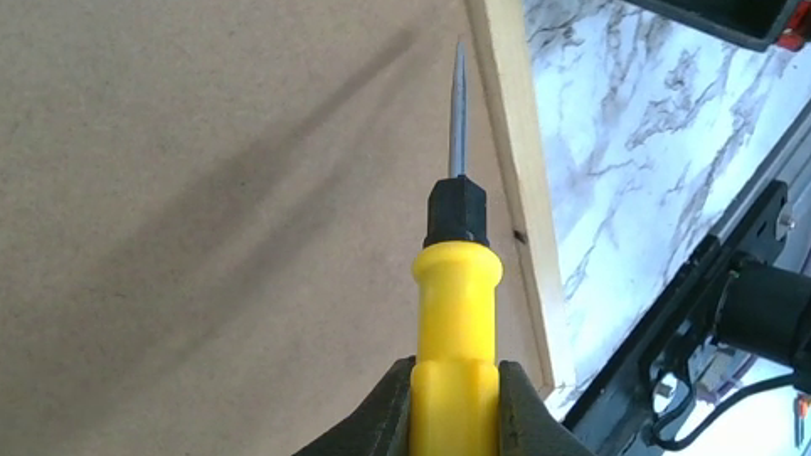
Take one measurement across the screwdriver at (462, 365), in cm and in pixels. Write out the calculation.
True size ~ 1.5 cm
Opposite edges: (414, 365), (495, 365)
Size in the image = 495 - 414 = 81 px
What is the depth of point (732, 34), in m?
0.189
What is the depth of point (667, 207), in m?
0.379
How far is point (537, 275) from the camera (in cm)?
26.7
